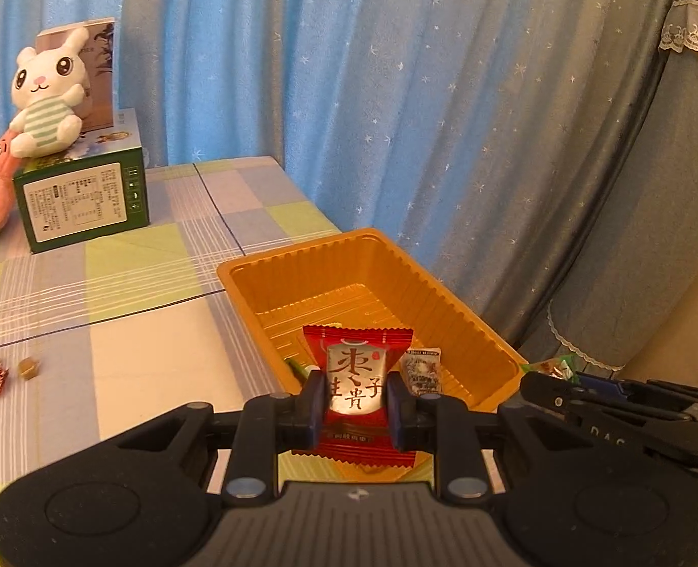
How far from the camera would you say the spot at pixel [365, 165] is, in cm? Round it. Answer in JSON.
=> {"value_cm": 89}
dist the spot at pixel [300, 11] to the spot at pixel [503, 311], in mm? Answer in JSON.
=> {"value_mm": 1252}
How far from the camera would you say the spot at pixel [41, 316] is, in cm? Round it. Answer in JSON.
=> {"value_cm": 35}
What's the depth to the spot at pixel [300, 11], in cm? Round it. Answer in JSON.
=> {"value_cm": 64}
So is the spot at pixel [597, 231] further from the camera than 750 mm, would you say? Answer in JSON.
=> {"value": true}
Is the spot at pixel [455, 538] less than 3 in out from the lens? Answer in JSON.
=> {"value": true}
